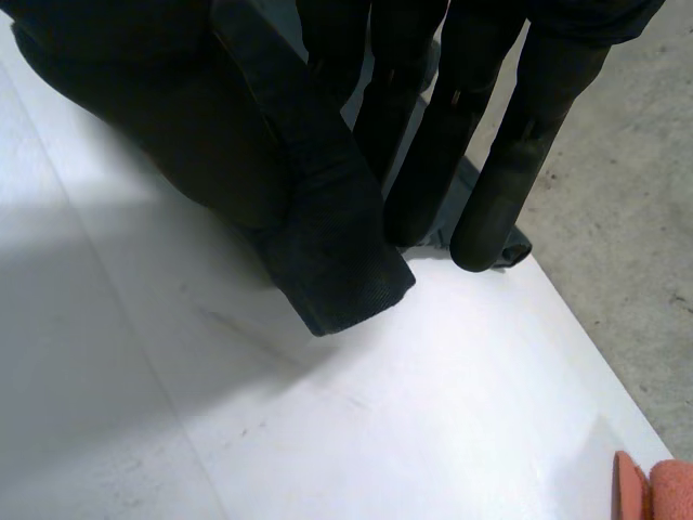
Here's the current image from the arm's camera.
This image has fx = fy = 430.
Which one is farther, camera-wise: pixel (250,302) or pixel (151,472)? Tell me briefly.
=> Pixel (250,302) is the more distant one.
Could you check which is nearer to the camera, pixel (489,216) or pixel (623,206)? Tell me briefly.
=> It's pixel (489,216).
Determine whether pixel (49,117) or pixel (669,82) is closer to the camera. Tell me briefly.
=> Pixel (49,117) is nearer.
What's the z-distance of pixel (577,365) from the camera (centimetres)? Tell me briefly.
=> I'd estimate 42.4 cm.
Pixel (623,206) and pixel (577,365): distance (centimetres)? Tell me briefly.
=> They're about 22.1 cm apart.
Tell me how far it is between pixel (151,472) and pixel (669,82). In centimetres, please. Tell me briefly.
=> Close to 59.9 cm.
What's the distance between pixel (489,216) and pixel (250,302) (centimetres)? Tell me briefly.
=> Looks like 9.3 cm.
